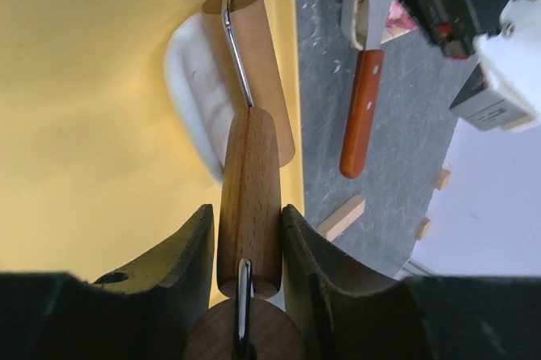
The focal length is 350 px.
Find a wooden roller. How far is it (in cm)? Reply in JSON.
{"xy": [249, 203], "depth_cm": 13.1}
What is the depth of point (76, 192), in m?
0.181
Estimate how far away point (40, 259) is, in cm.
18.3
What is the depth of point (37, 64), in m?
0.144
